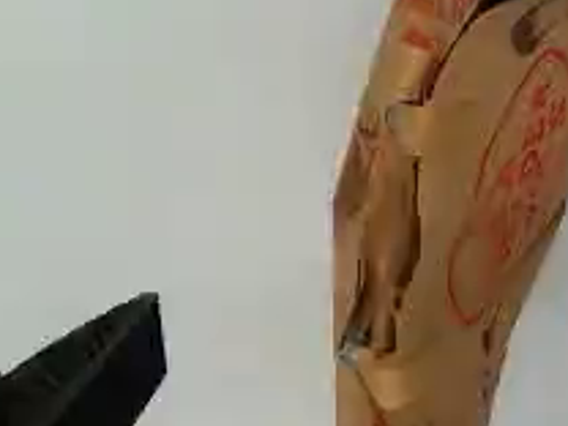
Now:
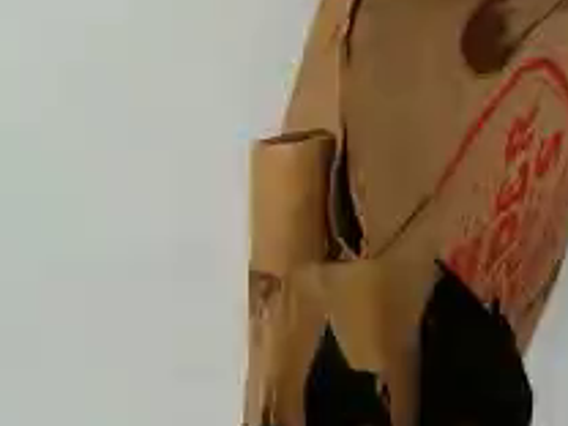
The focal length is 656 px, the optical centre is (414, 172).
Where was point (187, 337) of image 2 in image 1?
[233, 312]
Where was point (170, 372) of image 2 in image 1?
[217, 344]
